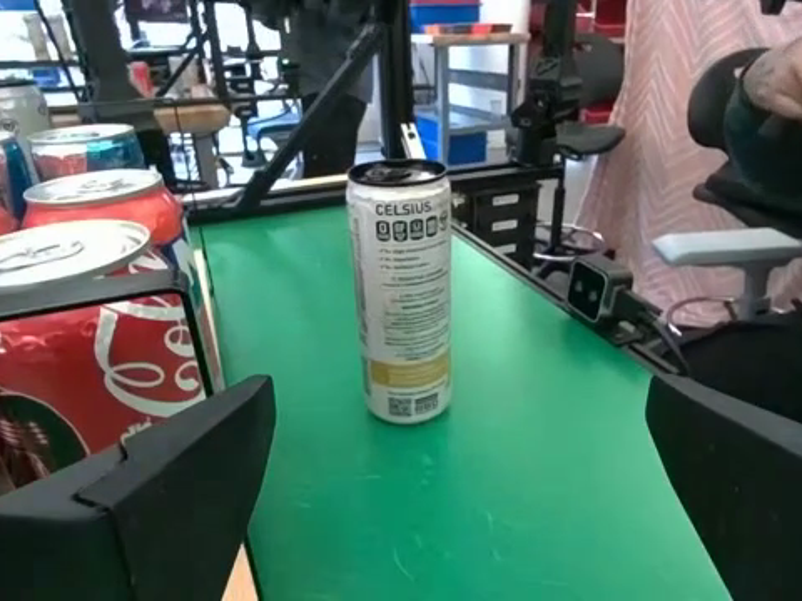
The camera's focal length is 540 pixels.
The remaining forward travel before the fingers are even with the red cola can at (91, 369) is 0.7 cm.
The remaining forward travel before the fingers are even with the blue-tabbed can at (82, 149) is 19.8 cm.
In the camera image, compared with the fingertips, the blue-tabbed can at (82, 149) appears higher.
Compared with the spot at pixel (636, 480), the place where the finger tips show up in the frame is higher.
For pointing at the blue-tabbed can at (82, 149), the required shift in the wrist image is up.
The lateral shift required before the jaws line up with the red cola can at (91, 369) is 7.9 cm left.
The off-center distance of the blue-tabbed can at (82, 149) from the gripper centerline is 18.6 cm left.
